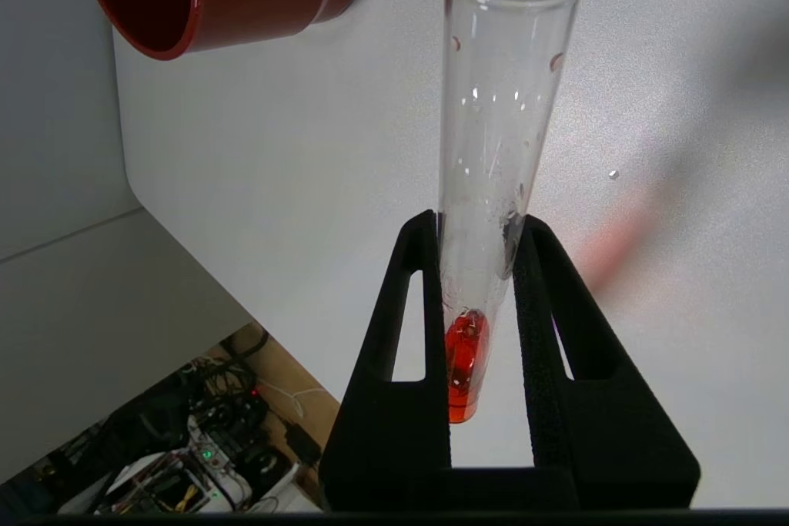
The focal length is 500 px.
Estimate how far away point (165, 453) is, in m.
2.290
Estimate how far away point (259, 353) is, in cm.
226.4
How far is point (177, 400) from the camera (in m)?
2.209
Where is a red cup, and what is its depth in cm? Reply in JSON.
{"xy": [216, 7], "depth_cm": 18.0}
